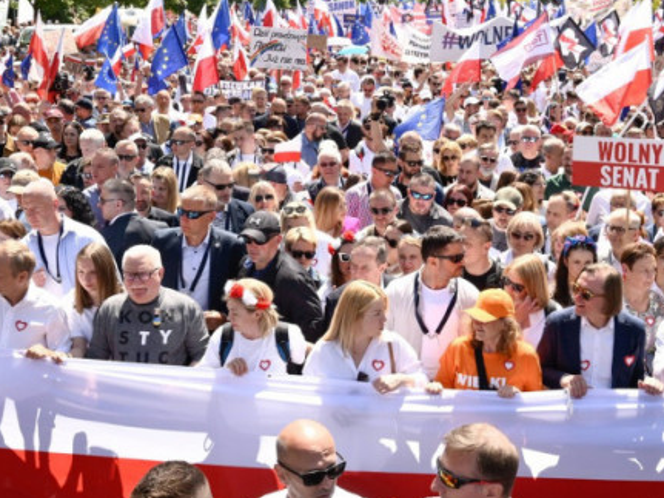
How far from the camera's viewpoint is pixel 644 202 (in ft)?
27.9

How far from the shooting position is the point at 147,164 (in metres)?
10.5

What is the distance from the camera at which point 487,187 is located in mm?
9961

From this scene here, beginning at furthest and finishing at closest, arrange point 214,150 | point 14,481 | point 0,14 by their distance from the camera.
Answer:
point 0,14 > point 214,150 > point 14,481

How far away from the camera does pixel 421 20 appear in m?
22.2

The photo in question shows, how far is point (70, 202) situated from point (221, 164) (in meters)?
1.13

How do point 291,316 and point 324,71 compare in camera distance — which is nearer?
point 291,316

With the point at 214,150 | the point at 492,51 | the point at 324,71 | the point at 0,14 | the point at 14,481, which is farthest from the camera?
the point at 0,14

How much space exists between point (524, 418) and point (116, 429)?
197cm

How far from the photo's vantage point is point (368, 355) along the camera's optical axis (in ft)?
17.0

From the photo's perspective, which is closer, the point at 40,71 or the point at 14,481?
the point at 14,481

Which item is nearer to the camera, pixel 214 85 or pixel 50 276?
pixel 50 276

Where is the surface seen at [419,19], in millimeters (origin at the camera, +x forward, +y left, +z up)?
(22330, -1909, 4989)

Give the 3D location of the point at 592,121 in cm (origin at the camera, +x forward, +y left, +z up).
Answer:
(1412, -359, 176)

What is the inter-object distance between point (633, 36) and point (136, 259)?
6.16 metres

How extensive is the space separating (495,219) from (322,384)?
3267mm

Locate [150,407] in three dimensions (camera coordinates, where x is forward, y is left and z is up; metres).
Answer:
(5.17, 0.88, -0.77)

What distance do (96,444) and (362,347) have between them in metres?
1.37

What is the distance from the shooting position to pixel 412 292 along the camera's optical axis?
5.97m

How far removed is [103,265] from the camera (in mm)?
5698

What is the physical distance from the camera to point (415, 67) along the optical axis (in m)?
26.2

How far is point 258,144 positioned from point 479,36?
16.5ft

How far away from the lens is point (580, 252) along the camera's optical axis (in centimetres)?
602
